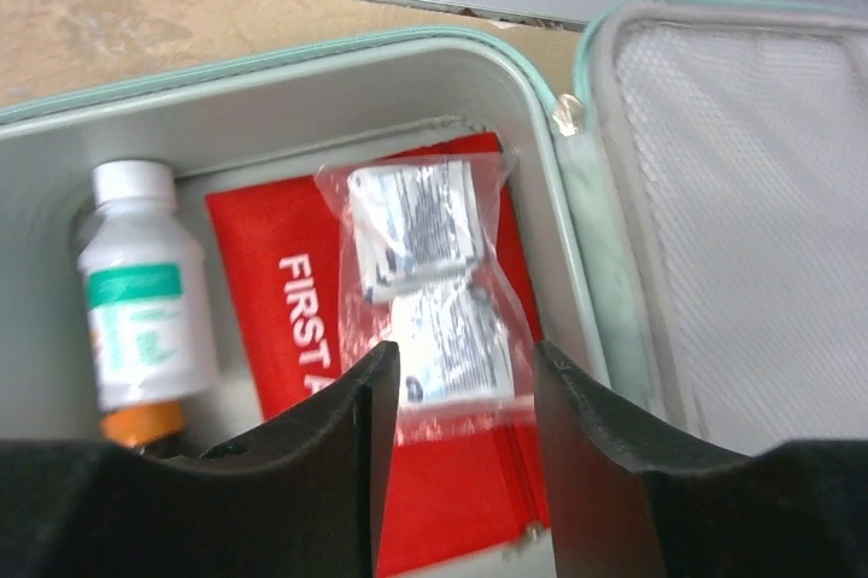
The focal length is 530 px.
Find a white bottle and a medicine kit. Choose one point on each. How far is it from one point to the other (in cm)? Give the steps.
White bottle: pixel (140, 259), depth: about 20.5 cm
Medicine kit: pixel (733, 189), depth: about 20.1 cm
Gap in the image plane: about 23.3 cm
Depth gap = 20.5 - 20.1 = 0.4 cm
Total distance = sqrt(gap in the image plane^2 + depth gap^2) = sqrt(23.3^2 + 0.4^2) = 23.3 cm
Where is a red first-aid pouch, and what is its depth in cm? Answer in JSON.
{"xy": [467, 499], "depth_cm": 23.1}
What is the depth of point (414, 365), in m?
0.225
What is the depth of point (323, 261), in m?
0.231
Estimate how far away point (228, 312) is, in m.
0.243
